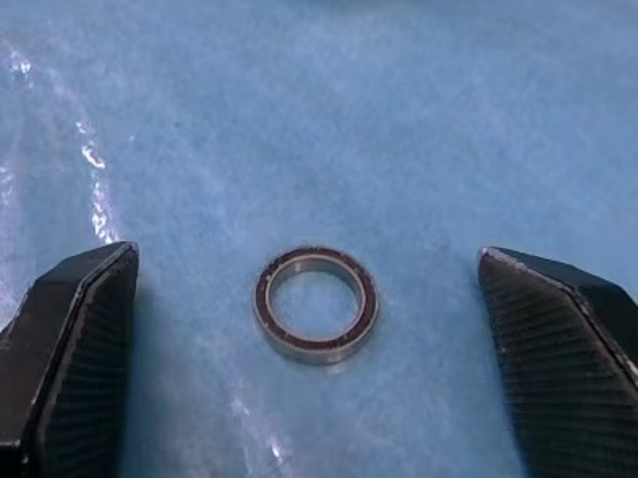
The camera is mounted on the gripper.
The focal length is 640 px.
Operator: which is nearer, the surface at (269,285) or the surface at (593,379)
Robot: the surface at (593,379)
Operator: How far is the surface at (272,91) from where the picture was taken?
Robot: approx. 5.4 inches
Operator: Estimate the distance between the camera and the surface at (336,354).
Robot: approx. 4.0 inches
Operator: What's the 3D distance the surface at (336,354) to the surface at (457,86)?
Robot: approx. 2.8 inches
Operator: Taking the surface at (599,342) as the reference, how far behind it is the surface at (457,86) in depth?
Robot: approx. 2.6 inches
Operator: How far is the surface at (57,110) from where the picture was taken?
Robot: approx. 5.1 inches
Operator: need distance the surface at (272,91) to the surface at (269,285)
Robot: approx. 2.0 inches
